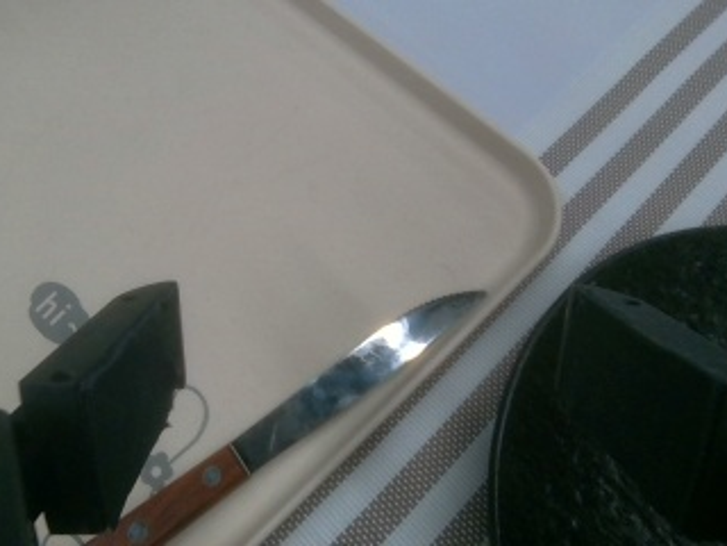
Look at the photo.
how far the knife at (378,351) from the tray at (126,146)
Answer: About 14.2 centimeters.
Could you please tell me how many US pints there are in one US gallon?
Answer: There are 8 US pints in one US gallon.
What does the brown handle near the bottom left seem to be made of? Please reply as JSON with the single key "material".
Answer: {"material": "wood"}
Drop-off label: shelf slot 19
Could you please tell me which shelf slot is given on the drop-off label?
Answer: The drop-off label gives shelf slot 19.
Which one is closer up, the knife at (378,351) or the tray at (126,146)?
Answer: The knife.
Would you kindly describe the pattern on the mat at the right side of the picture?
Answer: The mat has brownish-grey and white stripes.
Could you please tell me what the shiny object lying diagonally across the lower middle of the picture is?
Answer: A knife.
